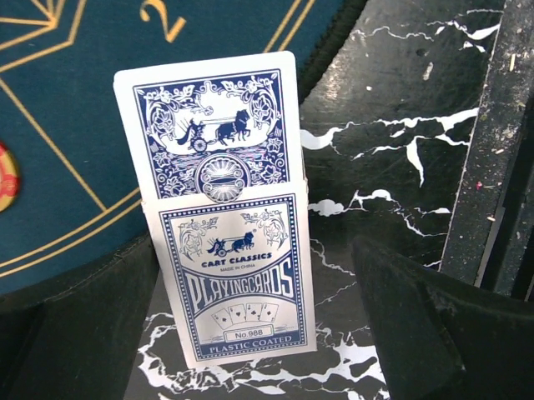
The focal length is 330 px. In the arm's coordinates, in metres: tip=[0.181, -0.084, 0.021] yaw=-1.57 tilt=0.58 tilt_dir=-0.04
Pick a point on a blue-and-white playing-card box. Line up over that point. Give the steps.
Blue-and-white playing-card box: pixel (234, 258)
Going straight down, the gripper lands at: (256, 242)
Error right in the image ≈ -0.009 m
Error up in the image ≈ -0.002 m
Image right, in the arm's axes = (cos(yaw), sin(yaw)) = (cos(-1.57), sin(-1.57)) = (0.001, -1.000)
Image up, in the arm's axes = (-sin(yaw), cos(yaw)) = (1.000, 0.001)
Move = error right * image right + error up * image up = -0.009 * (0.001, -1.000) + (-0.002) * (1.000, 0.001) = (-0.002, 0.009) m
Target = tip + move = (0.181, -0.084) + (-0.002, 0.009) = (0.179, -0.075) m
Length of the move = sqrt((-0.002)^2 + 0.009^2) = 0.009 m
Lined up before the move (within 0.02 m)? 0.009 < 0.02, so yes
